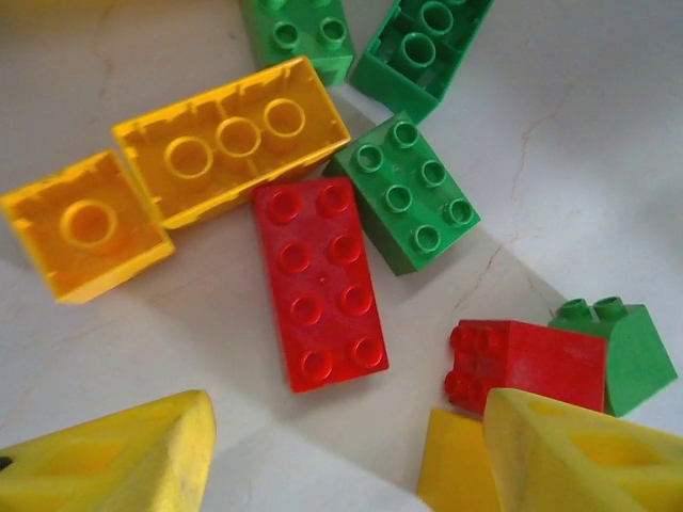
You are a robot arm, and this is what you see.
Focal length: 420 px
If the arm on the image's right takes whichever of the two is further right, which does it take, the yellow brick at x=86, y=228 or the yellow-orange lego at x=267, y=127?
the yellow-orange lego
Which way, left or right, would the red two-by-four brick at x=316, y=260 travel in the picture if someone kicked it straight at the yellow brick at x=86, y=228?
left
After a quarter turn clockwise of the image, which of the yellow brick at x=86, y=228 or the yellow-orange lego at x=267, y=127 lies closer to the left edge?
the yellow brick
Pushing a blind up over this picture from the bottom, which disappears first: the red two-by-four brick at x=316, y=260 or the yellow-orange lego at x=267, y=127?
the red two-by-four brick
